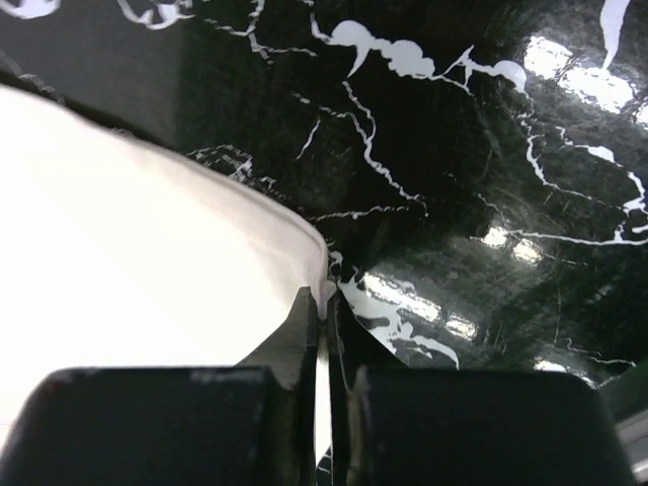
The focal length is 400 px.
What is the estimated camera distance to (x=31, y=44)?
0.133m

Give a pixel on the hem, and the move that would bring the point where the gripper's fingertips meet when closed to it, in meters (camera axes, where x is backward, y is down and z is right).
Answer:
(319, 273), offset (-0.002, -0.009, -0.002)

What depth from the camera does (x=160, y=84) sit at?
129 millimetres

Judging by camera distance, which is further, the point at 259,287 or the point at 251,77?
the point at 259,287

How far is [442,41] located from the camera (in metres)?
0.100

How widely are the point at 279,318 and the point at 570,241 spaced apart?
4.36 inches

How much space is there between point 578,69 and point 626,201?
0.041 m

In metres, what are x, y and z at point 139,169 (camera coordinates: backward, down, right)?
(-0.147, -0.029, -0.070)

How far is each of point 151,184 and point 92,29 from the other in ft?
0.171

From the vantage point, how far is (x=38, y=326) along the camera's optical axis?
0.214 m

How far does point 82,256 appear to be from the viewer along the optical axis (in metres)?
0.177

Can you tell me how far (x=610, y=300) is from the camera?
5.05 inches

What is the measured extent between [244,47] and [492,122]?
7.4 cm

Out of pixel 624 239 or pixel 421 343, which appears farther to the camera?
pixel 421 343

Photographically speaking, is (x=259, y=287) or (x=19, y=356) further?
(x=19, y=356)

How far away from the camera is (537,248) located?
125 millimetres

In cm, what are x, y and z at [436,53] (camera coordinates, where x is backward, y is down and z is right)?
(-10.2, -5.0, 2.8)

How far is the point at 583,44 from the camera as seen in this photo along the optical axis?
0.304ft
